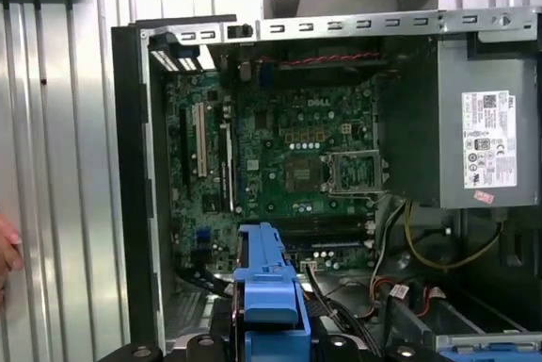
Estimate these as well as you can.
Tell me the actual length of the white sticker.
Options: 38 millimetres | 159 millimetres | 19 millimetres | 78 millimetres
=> 78 millimetres
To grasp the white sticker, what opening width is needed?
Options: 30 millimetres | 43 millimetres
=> 43 millimetres
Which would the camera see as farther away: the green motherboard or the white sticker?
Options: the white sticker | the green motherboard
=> the green motherboard
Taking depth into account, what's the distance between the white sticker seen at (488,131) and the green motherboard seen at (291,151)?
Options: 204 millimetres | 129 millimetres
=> 204 millimetres
